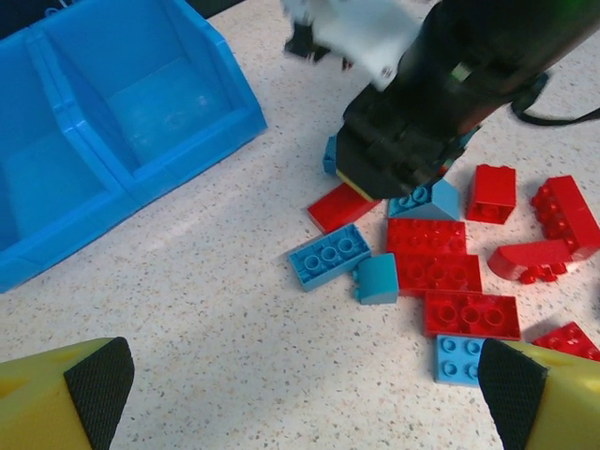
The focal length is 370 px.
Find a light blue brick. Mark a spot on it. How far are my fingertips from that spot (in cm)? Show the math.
Where the fingertips would meet: pixel (304, 358), depth ≈ 9.3 cm
Light blue brick: pixel (325, 258), depth ≈ 31.1 cm
Forward = object depth - fingertip depth = 31.1 - 9.3 = 21.8 cm
Right of the fingertips ≈ 2.1 cm
Down from the fingertips ≈ -0.6 cm
Straight-line distance = √(forward² + right² + down²) = √(21.8² + 2.1² + (-0.6)²) = 21.9 cm
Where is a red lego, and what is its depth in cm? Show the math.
Position in the image: (482, 316)
Edges: (423, 314), (517, 317)
Size in pixels = √((517 - 423)² + (317 - 314)²) = 94 px
True size ≈ 6.5 cm
Depth = focal length · true size / size in pixels = 370 · 6.5 / 94 = 25.6 cm
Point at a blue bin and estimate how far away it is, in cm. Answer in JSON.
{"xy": [157, 94], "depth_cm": 47.9}
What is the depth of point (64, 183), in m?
0.429
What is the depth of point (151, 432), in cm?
28.4
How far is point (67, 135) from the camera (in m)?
0.307
